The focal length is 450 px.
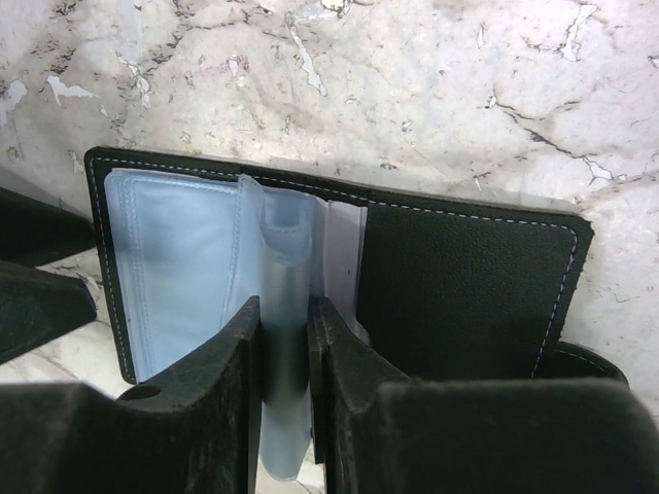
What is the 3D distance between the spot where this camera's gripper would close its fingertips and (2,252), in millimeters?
104

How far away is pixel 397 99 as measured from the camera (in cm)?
12.2

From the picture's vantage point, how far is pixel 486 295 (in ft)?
0.428

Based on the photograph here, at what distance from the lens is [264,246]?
14.1 cm

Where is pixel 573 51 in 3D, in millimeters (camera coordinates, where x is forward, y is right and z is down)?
(108, 58, -46)

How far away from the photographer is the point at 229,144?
140mm

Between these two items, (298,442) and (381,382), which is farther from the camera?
(298,442)

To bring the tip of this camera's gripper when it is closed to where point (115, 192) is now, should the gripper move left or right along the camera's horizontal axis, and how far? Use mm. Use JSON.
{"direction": "left", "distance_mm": 61}

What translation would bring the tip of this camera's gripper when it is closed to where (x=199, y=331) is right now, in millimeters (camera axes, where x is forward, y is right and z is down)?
(18, -36, 13)

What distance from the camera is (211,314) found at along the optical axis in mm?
162

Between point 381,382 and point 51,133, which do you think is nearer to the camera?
point 381,382

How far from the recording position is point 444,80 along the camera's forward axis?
11.7 cm

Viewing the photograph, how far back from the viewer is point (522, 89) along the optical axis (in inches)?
4.46

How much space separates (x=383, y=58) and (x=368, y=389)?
0.087 m

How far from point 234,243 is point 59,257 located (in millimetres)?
72

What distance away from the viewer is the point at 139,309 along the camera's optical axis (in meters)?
0.171

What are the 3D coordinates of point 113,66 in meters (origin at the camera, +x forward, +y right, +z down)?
(0.140, -0.070, -0.058)

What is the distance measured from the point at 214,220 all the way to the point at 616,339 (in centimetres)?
12.7

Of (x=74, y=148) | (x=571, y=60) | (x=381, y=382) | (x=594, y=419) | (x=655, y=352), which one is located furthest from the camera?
(x=74, y=148)

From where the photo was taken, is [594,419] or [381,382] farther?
[381,382]

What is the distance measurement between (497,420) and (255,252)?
117 mm

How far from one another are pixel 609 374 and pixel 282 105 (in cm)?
12.4

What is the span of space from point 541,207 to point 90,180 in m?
0.146

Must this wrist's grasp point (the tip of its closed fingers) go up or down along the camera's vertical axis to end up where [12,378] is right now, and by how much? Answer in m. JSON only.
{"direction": "down", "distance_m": 0.050}

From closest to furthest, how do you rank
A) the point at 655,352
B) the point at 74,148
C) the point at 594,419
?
the point at 594,419
the point at 655,352
the point at 74,148

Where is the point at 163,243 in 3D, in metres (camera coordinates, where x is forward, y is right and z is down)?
(0.156, -0.059, -0.001)

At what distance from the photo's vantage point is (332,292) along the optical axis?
0.146 metres
